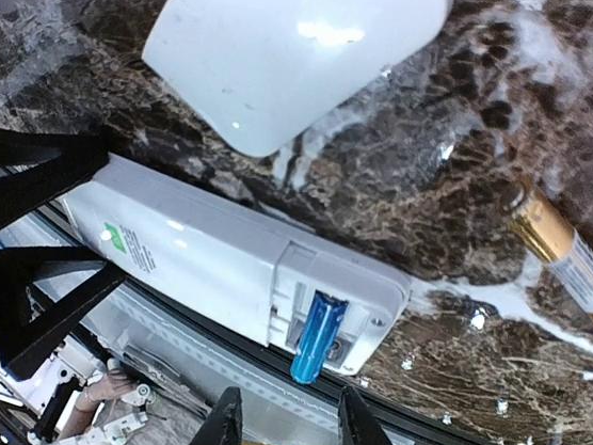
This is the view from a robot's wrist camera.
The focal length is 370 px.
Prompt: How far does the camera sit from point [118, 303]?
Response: The depth is 271 mm.

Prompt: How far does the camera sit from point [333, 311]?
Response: The depth is 98 mm.

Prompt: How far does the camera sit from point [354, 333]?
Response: The depth is 105 mm.

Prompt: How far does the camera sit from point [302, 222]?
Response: The depth is 101 mm.

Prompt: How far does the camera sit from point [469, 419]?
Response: The depth is 155 mm.

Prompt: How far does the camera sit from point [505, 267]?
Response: The depth is 80 mm.

